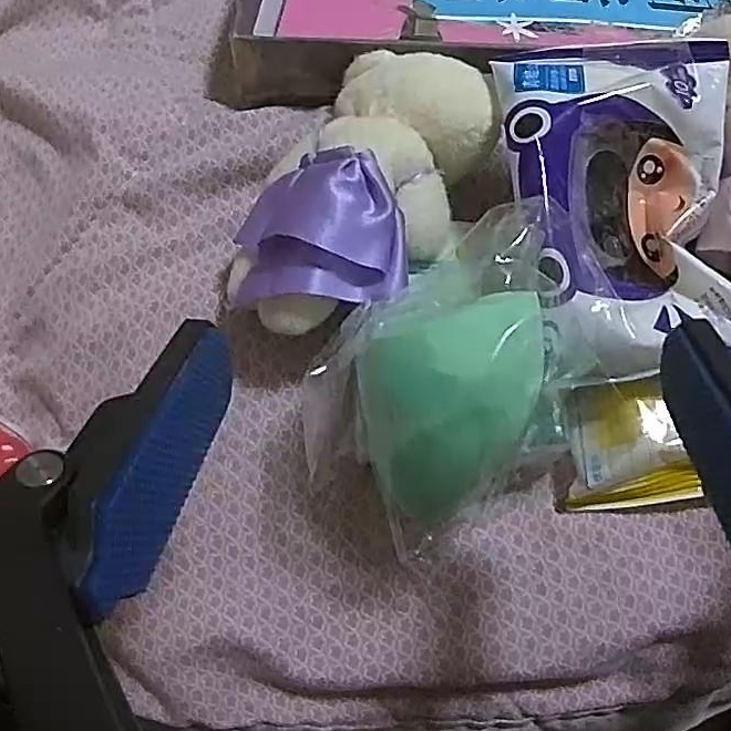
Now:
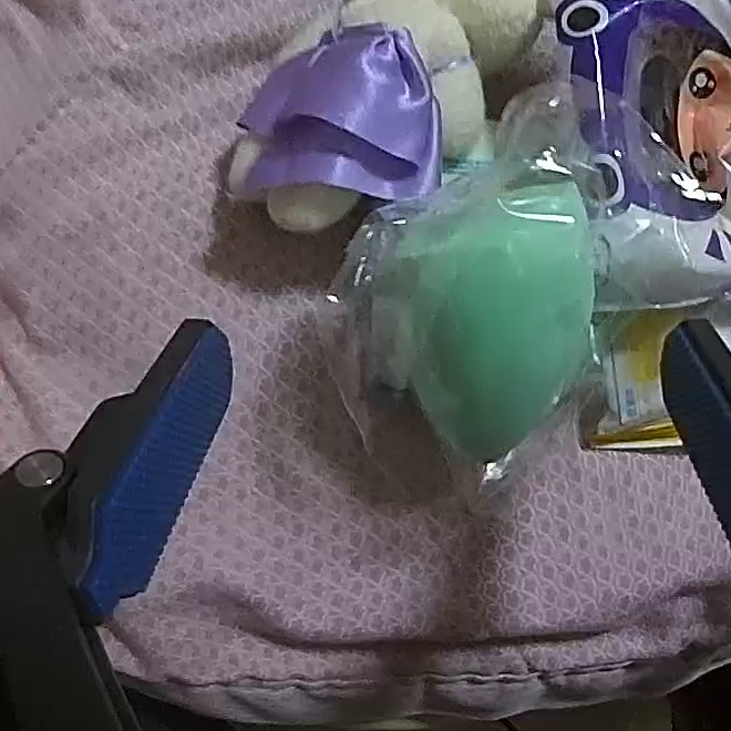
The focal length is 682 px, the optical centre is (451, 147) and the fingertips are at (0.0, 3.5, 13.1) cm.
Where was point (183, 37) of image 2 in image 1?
[184, 164]
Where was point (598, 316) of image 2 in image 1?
[558, 393]
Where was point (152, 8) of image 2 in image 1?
[156, 138]
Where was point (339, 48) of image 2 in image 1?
[312, 172]
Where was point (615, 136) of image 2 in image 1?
[561, 232]
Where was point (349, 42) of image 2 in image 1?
[321, 166]
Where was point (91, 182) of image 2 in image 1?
[110, 296]
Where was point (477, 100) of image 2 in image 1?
[442, 206]
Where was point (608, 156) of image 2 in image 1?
[554, 251]
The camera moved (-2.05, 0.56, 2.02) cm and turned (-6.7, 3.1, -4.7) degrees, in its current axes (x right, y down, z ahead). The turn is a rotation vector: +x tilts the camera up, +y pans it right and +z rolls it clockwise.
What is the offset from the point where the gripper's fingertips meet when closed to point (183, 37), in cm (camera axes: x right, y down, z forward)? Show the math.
Same point in image 1: (184, 164)
Lens distortion: significant, but it mostly cancels in the depth
Without the rotation = (184, 164) rotated by (6.7, -3.1, 4.7) degrees = (142, 59)
Disparity in x = 142 - 183 = -41 px
Pixels from centre = 142 - 451 = -309 px
Depth = (focal length · move right - pixels from centre · move ahead) / disparity = (682 · (-2.05) - (-309) · 2.02) / (-41) = (-1398.1 - (-624.18)) / (-41) = -773.92 / (-41) = 18.9 cm
Right of the camera ≈ -8.0 cm
Down from the camera ≈ -3.3 cm
Offset = (right, down, depth) - fingertips = (-8.0, -3.3, 18.9) - (0.0, 3.5, 13.1) = (-8.0, -6.8, 5.8) cm
Would the fingertips close on that exact spot? no
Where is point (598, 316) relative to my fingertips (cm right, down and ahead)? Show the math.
Same point in image 1: (558, 393)
Lens distortion: significant, but it mostly cancels in the depth
Without the rotation = (558, 393) rotated by (6.7, -3.1, 4.7) degrees = (501, 311)
Disparity in x = 501 - 598 = -97 px
Pixels from centre = 501 - 451 = 50 px
Depth = (focal length · move right - pixels from centre · move ahead) / disparity = (682 · (-2.05) - 50 · 2.02) / (-97) = (-1398.1 - 101) / (-97) = -1499.1 / (-97) = 15.5 cm
Right of the camera ≈ 3.5 cm
Down from the camera ≈ 4.0 cm
Offset = (right, down, depth) - fingertips = (3.5, 4.0, 15.5) - (0.0, 3.5, 13.1) = (3.5, 0.5, 2.4) cm
Would the fingertips close on that exact spot? no
